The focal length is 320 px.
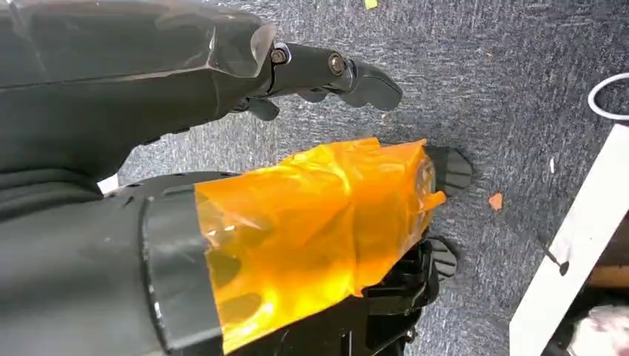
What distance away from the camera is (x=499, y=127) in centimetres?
57.0

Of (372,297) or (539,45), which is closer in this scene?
(372,297)

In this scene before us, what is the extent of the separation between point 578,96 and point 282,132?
0.612 meters

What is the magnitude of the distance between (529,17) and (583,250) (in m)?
0.367

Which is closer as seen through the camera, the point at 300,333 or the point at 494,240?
the point at 300,333

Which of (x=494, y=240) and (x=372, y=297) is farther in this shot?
(x=494, y=240)

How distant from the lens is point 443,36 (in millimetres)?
589

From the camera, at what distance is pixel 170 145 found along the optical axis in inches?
44.73

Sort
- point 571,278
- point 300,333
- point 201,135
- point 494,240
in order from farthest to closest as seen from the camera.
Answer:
1. point 201,135
2. point 494,240
3. point 571,278
4. point 300,333

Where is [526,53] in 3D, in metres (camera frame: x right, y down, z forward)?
(0.350, -0.208, 0.525)

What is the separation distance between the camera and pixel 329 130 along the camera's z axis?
769 millimetres

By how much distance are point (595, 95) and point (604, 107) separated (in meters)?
0.022

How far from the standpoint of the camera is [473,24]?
55.9 cm

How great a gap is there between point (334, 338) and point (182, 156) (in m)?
1.031

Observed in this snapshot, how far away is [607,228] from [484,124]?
0.250 meters

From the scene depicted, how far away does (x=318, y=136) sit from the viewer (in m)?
0.791

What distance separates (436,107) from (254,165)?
532 mm

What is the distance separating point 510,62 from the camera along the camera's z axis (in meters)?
0.540

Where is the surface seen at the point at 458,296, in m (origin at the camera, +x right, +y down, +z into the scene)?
(0.309, 0.249, 0.684)

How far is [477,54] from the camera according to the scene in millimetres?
565

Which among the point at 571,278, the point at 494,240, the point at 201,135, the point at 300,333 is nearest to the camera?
the point at 300,333

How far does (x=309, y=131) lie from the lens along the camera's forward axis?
0.804m

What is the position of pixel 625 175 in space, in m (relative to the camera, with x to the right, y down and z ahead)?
(0.394, -0.006, 0.403)
